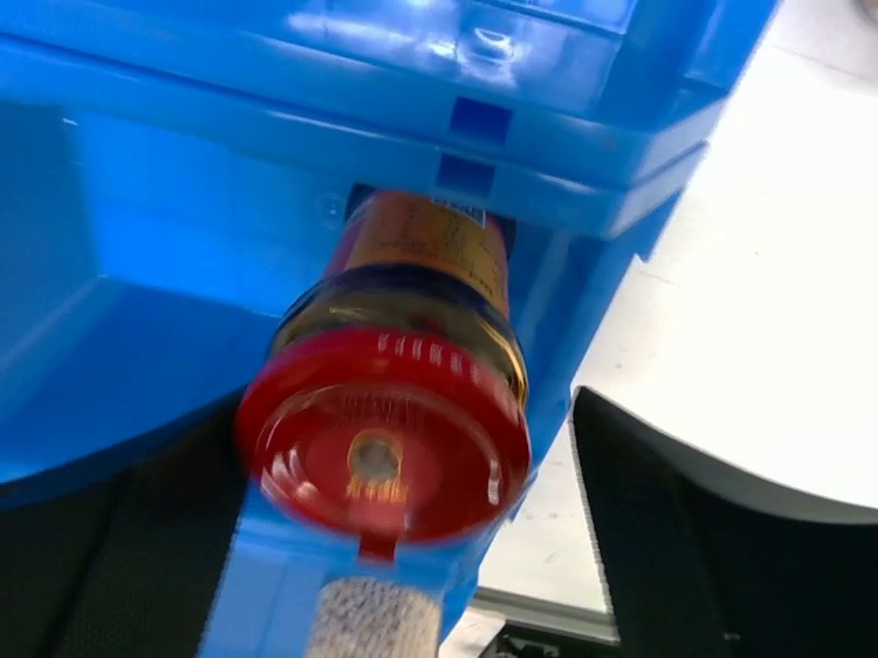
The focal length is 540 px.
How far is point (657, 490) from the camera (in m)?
0.091
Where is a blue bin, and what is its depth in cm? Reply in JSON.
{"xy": [111, 85], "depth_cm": 10.1}
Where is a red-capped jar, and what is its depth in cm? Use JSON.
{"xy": [382, 428], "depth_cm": 11.1}
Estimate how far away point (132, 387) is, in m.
0.218
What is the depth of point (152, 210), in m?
0.238
